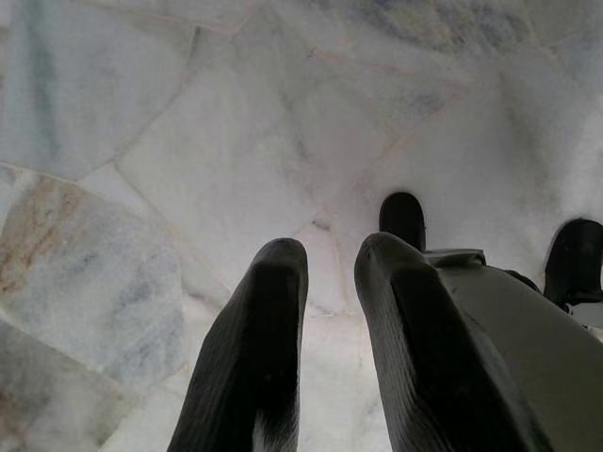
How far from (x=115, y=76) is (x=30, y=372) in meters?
0.63

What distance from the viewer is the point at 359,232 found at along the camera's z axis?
66.4cm

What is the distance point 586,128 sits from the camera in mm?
609

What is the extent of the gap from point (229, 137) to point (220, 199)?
0.363 ft

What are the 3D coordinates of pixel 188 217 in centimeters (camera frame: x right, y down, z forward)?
(-20.8, -0.9, 70.4)

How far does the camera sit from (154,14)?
2.284ft

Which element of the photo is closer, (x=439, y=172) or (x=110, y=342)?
(x=439, y=172)

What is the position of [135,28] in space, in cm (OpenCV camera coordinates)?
(-30.7, -35.6, 70.5)

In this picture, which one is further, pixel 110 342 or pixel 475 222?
pixel 110 342

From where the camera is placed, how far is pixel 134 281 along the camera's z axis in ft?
2.41

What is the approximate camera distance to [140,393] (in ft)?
2.49

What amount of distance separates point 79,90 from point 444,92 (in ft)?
2.19

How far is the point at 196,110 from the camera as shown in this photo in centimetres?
68.6

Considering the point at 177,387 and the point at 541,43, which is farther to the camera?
the point at 177,387

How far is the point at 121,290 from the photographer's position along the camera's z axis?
74.0 cm

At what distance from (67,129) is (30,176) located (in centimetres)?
12.1

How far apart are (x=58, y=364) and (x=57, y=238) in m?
0.26

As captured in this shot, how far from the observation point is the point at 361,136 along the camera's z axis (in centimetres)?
65.5

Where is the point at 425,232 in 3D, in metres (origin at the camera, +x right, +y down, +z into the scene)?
(0.204, 0.016, 0.639)

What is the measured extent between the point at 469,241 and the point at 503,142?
0.559 ft

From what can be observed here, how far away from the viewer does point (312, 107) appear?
664 mm
